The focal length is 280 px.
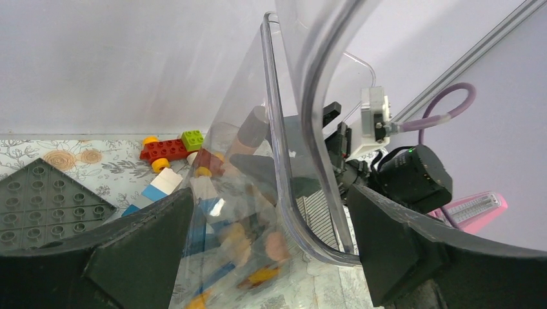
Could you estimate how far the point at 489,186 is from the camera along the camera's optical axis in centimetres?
75.6

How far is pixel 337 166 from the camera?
0.282 m

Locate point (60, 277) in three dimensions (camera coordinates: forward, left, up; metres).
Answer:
(0.057, 0.044, -0.025)

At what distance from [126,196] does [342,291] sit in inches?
16.09

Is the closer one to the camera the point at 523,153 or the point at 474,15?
the point at 474,15

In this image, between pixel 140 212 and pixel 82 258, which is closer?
pixel 82 258

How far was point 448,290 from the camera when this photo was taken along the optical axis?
6.5cm

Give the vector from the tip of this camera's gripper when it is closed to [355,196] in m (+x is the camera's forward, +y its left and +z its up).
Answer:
(-0.011, -0.043, -0.001)

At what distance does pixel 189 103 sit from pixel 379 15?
385 mm

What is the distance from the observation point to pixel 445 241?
0.237ft

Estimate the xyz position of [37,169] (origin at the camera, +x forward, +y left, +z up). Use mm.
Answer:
(377, 327, -17)

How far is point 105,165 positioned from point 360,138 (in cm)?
38.8

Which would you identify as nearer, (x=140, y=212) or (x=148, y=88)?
(x=140, y=212)

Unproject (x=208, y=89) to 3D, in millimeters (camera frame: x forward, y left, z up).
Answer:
(487, 116, 119)

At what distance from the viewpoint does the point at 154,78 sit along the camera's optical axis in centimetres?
42.3

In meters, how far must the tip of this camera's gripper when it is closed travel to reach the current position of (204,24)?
0.325

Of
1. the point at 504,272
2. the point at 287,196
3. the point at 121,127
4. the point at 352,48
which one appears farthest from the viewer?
the point at 352,48

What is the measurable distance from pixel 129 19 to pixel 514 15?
0.858m

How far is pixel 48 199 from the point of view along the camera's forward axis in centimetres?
36.4

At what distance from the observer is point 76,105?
16.07 inches

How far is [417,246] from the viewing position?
0.079 metres

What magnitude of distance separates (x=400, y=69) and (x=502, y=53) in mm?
282

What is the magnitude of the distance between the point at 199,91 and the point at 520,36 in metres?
0.795

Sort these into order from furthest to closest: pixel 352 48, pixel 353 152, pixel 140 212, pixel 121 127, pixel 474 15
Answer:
pixel 474 15 > pixel 352 48 > pixel 121 127 > pixel 353 152 > pixel 140 212

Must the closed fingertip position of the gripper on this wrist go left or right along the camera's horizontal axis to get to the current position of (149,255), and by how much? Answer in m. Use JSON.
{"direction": "left", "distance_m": 0.042}

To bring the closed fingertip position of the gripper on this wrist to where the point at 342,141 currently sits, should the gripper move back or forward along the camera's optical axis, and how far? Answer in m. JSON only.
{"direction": "forward", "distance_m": 0.152}

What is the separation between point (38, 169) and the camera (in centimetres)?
37.8
